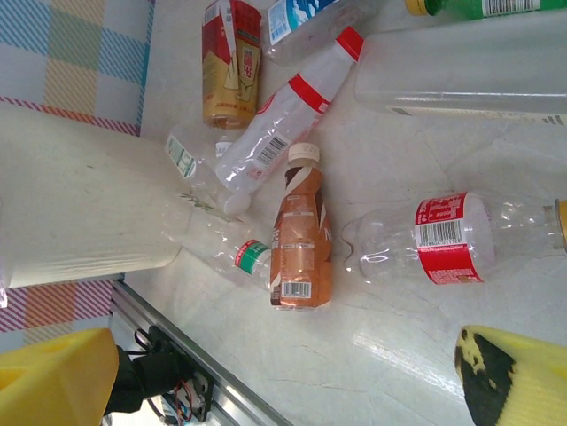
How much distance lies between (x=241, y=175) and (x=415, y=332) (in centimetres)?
23.0

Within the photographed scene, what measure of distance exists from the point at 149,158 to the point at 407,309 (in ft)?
1.302

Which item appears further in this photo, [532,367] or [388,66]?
[388,66]

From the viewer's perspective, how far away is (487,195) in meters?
0.250

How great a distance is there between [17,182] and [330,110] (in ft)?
1.130

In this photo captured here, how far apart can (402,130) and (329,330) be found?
0.207 meters

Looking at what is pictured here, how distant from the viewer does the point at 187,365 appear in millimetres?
527

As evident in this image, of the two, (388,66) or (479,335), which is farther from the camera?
(388,66)

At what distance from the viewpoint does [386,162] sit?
0.316 m

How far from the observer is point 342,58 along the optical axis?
0.323m

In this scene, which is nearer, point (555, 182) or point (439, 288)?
point (555, 182)

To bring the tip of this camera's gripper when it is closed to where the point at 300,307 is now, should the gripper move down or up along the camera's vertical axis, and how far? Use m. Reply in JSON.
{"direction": "down", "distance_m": 0.047}

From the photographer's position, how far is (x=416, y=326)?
0.290 meters

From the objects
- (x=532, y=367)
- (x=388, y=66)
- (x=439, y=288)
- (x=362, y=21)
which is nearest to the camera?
(x=532, y=367)

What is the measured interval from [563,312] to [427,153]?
145mm

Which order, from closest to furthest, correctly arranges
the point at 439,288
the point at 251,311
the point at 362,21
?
1. the point at 439,288
2. the point at 362,21
3. the point at 251,311

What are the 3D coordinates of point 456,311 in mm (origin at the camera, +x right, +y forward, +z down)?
(138, 268, 75)

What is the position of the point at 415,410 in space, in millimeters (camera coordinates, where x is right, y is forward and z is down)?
(113, 288, 164)

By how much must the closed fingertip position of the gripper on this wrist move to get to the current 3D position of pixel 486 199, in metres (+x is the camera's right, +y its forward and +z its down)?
(0.144, 0.150, -0.046)

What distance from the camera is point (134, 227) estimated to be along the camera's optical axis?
0.487 m

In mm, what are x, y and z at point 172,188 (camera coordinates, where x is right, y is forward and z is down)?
(-149, 485, -36)

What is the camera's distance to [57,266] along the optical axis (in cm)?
44.0

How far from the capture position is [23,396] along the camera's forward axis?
0.205 feet

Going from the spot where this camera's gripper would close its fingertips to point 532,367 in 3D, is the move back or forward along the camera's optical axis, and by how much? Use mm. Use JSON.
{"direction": "back", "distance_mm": 26}

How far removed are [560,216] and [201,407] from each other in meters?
0.489

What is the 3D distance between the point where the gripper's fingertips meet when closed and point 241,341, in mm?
386

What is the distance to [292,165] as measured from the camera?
0.354m
